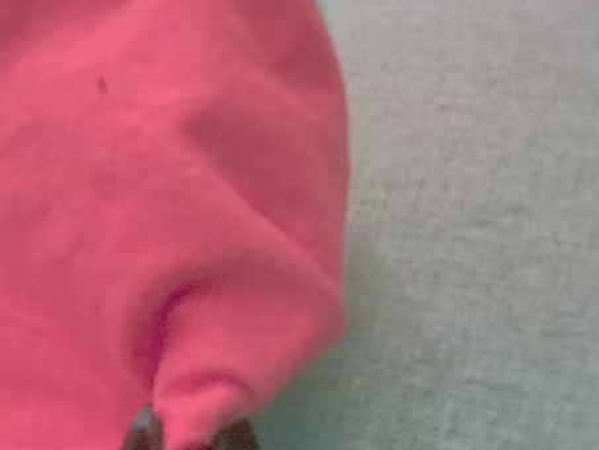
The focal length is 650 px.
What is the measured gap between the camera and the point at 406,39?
207 mm

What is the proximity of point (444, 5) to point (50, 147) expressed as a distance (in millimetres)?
149

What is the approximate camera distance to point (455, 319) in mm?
135

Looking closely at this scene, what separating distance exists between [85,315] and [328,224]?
4.0cm

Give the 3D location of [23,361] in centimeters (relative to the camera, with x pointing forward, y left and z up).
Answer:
(10.2, 4.6, -2.2)

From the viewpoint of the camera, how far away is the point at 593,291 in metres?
0.135

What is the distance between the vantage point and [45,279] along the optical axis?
0.100m

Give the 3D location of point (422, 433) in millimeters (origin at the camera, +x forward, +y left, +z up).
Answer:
(119, -23, -38)

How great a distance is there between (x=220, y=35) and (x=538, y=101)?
10.1 cm

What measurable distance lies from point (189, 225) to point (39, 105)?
3.5cm

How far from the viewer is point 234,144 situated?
0.096m

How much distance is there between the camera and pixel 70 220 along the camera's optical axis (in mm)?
97

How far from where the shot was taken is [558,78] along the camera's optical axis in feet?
0.596

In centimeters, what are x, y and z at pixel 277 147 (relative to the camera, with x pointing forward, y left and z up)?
(10.0, 0.4, 1.1)

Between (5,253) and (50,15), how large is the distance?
1.52 inches

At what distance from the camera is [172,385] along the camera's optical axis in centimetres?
8.6

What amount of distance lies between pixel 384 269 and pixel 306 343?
0.057 meters

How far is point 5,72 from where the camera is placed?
107mm
